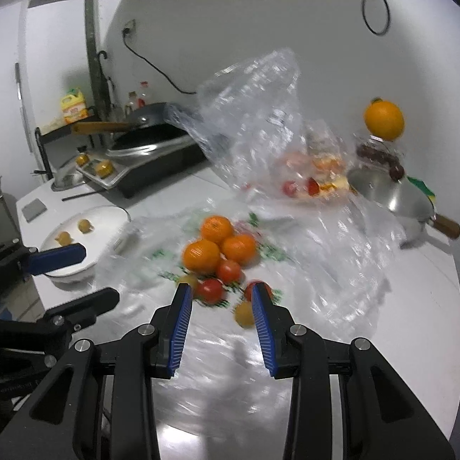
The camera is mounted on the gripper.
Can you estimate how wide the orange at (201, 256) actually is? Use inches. 1.7 inches.
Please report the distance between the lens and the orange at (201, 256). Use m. 0.237 meters.
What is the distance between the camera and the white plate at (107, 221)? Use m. 0.356 meters.
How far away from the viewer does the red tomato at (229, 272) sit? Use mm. 234 millimeters.
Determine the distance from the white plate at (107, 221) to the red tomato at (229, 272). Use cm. 25.4 centimeters.
